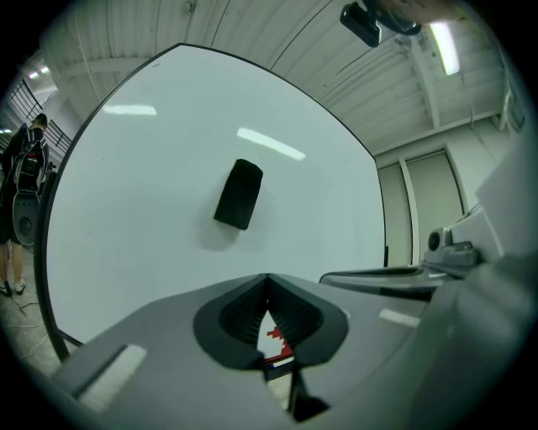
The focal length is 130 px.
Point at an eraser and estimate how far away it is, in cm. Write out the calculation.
Position in the image: (239, 194)
Opposite edges: (224, 188), (256, 199)
Span in pixels = sqrt((256 - 224)^2 + (199 - 188)^2) = 34 px
Real span: about 5.6 cm
Distance = focal length * real span / span in pixels = 130 * 5.6 / 34 = 21.4 cm
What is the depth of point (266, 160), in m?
0.25
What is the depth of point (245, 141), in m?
0.23
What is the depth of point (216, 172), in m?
0.20
